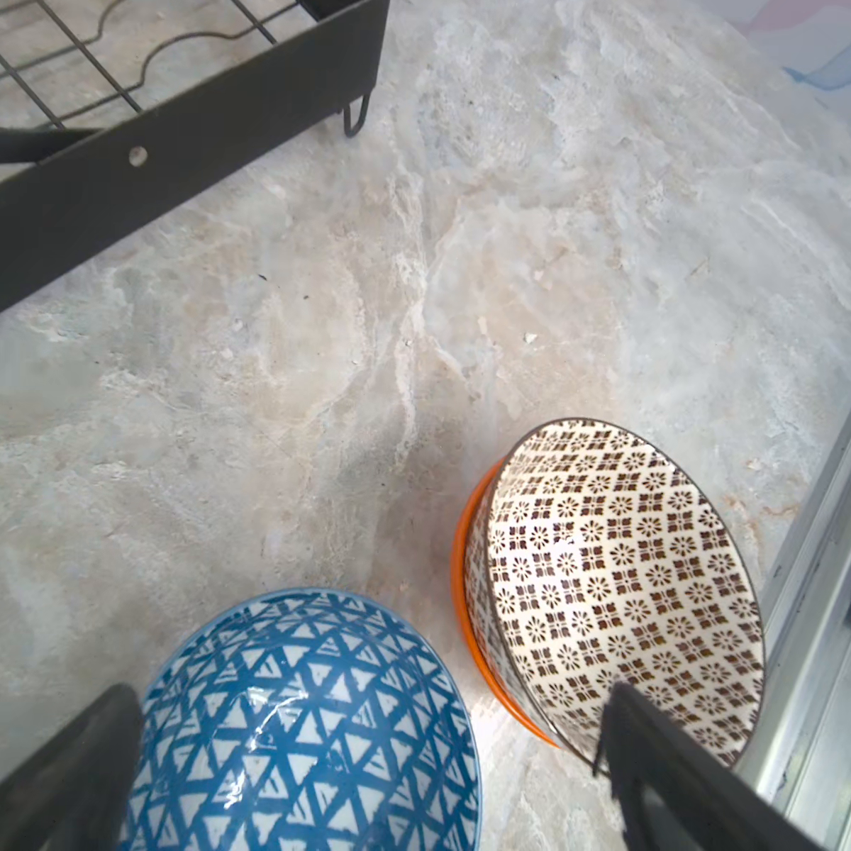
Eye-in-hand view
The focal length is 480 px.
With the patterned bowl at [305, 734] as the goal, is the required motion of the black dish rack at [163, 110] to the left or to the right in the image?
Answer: Right
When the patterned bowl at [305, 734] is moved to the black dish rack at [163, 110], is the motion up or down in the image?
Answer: Up
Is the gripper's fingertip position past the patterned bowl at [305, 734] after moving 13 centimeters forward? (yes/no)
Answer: Yes
